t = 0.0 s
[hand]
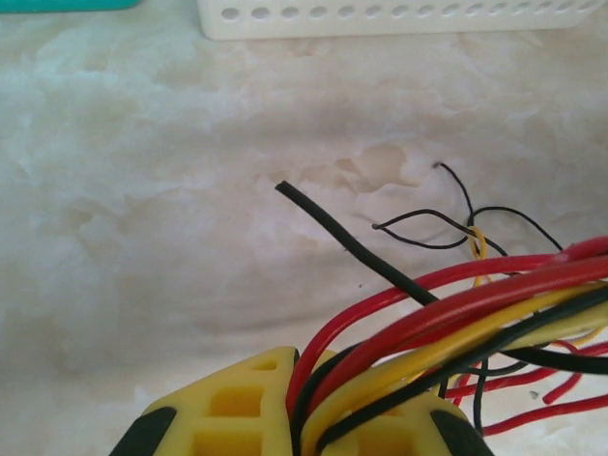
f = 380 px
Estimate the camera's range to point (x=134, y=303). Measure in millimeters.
approximately 169mm
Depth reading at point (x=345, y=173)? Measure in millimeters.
approximately 200mm
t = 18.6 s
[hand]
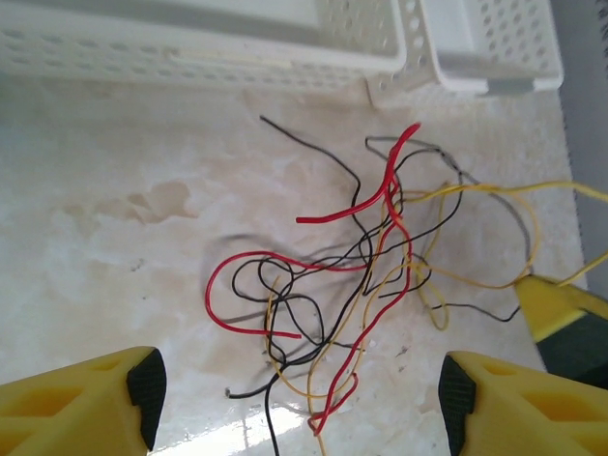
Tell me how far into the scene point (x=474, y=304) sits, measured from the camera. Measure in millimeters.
approximately 415mm
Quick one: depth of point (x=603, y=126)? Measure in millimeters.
approximately 590mm
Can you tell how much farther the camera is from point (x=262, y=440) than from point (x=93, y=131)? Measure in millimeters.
approximately 39mm
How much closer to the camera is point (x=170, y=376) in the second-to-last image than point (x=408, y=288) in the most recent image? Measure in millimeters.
200mm
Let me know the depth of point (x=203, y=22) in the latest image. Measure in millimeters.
approximately 277mm
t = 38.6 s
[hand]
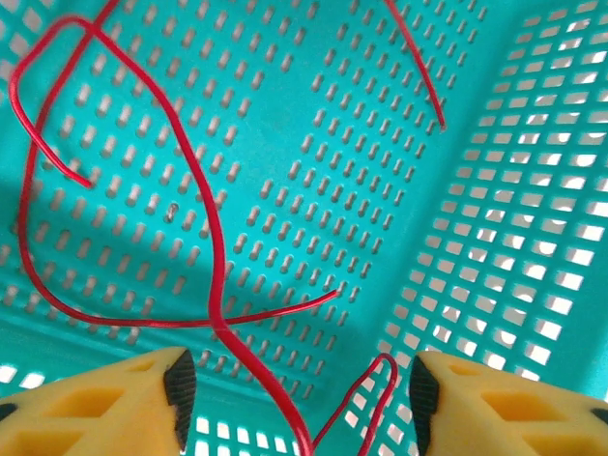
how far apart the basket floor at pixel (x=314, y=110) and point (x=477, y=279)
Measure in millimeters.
approximately 115mm
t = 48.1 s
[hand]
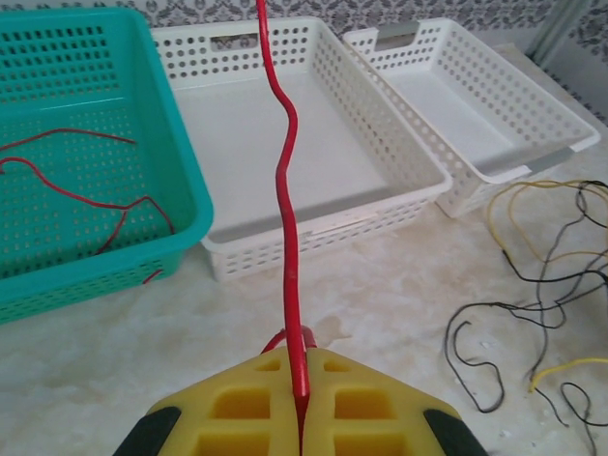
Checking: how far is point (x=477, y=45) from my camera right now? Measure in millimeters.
approximately 564mm
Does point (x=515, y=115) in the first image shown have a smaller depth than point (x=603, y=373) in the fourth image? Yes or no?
yes
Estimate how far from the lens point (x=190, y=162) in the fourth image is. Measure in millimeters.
approximately 316mm
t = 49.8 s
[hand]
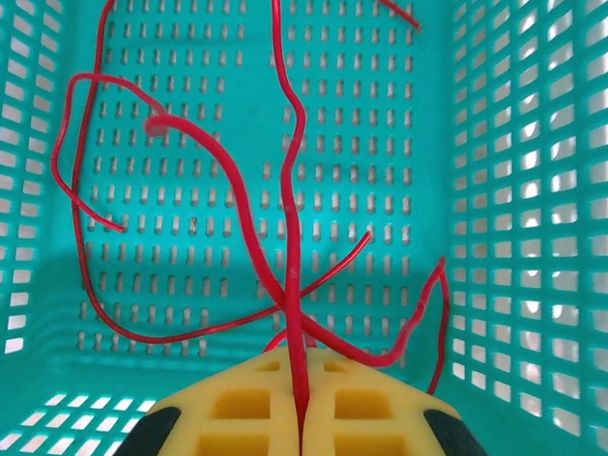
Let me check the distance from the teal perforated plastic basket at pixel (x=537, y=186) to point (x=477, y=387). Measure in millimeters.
approximately 84mm
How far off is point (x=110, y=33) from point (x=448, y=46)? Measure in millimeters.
approximately 181mm
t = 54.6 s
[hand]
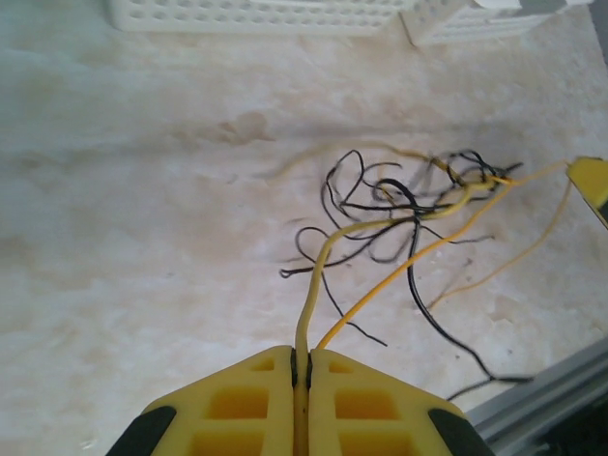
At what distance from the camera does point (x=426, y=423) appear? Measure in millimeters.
approximately 60mm
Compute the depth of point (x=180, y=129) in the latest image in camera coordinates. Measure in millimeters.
approximately 277mm
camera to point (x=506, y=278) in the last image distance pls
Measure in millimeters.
approximately 396mm
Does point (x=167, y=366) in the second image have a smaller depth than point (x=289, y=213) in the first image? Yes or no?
no
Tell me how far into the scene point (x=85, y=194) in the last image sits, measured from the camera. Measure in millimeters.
approximately 243mm
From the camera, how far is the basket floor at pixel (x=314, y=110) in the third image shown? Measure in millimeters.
approximately 194mm
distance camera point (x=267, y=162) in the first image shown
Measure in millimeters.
approximately 194mm
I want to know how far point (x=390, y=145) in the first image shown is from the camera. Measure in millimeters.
approximately 208mm
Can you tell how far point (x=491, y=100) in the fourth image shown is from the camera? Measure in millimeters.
approximately 571mm
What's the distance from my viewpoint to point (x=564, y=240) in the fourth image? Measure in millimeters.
approximately 469mm
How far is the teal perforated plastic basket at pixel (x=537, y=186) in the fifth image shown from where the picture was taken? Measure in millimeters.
approximately 131mm
